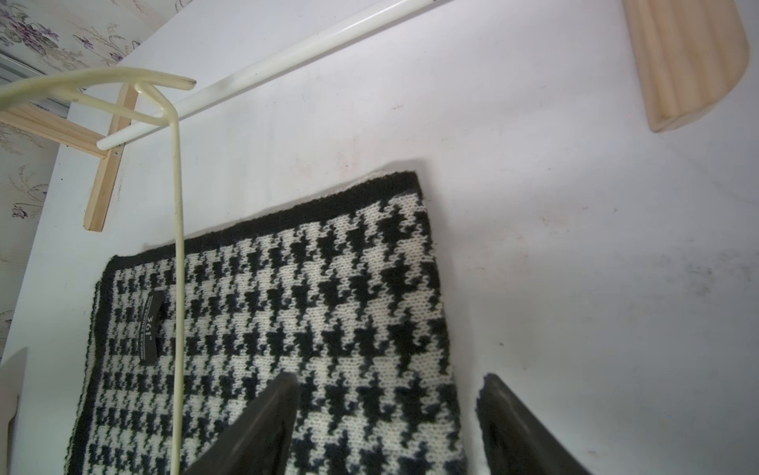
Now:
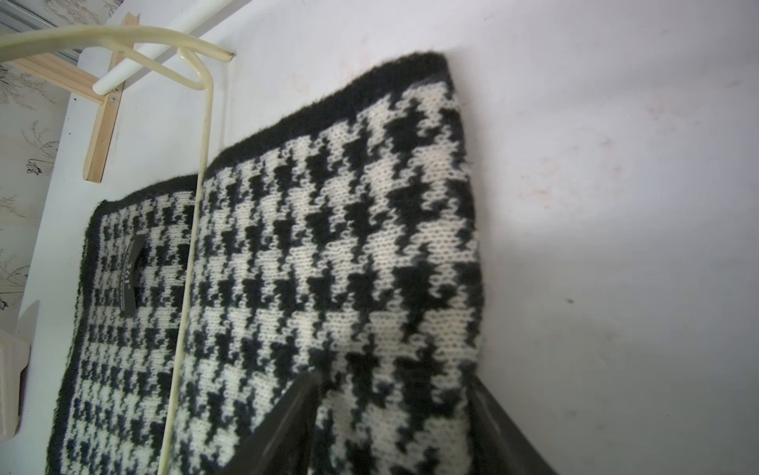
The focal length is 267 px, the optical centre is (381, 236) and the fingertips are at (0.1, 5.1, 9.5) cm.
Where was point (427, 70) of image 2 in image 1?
[405, 185]
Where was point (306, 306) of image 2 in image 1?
[322, 353]
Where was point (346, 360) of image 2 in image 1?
[357, 392]
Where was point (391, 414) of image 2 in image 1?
[395, 425]
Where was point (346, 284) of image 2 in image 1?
[353, 336]
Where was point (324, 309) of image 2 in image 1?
[337, 355]
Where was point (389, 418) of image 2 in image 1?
[394, 427]
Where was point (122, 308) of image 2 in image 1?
[142, 357]
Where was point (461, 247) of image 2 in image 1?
[432, 309]
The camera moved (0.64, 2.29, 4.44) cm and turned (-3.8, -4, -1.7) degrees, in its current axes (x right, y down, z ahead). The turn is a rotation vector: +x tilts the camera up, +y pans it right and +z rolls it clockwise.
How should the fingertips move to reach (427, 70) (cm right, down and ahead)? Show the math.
Same point in image 1: (405, 185)
Lens distortion: small
Corrected for the turn = (405, 185) rotated by (3.8, 4, 1.7) degrees = (426, 167)
Disparity in y = 167 - 70 = 97 px
Pixels from centre = 167 - 236 = -69 px
Depth = (focal length · move down - pixels from centre · move ahead) / disparity = (267 · 2.29 - (-69) · 4.44) / 97 = (611.43 - (-306.36)) / 97 = 917.79 / 97 = 9.5 cm
Right of the camera ≈ 1.6 cm
Down from the camera ≈ -5.5 cm
From the fingertips = (right, down, depth) - fingertips = (1.6, -5.5, 9.5) - (0.1, 5.1, 9.5) = (1.5, -10.6, 0.0) cm
Is that point where the fingertips would close? no
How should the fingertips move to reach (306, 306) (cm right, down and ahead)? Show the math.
Same point in image 1: (322, 353)
Lens distortion: small
Corrected for the turn = (322, 353) rotated by (3.8, 4, 1.7) degrees = (340, 330)
Disparity in x = 340 - 306 = 34 px
Pixels from centre = 340 - 381 = -41 px
Depth = (focal length · move right - pixels from centre · move ahead) / disparity = (267 · 0.64 - (-41) · 4.44) / 34 = (170.88 - (-182.04)) / 34 = 352.92 / 34 = 10.4 cm
Right of the camera ≈ -2.9 cm
Down from the camera ≈ 2.5 cm
From the fingertips = (right, down, depth) - fingertips = (-2.9, 2.5, 10.4) - (0.1, 5.1, 9.5) = (-3.0, -2.6, 0.9) cm
Is that point where the fingertips would close? no
